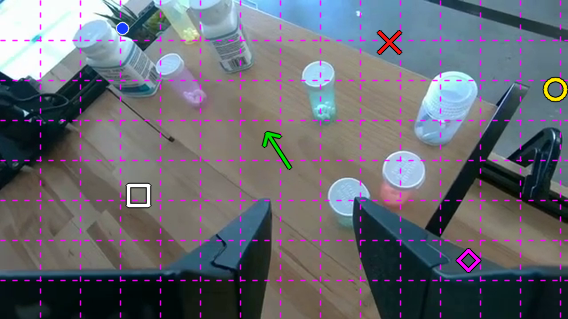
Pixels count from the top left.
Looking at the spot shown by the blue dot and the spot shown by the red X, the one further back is the spot shown by the red X.
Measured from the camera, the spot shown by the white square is 46.7 cm away.
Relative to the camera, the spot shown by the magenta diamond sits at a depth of 6.1 cm.
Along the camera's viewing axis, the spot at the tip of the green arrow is 29.4 cm out.
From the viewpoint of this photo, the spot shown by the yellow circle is 123.1 cm away.
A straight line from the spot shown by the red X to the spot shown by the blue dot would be 134.3 cm long.
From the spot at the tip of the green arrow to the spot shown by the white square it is 29.4 cm.
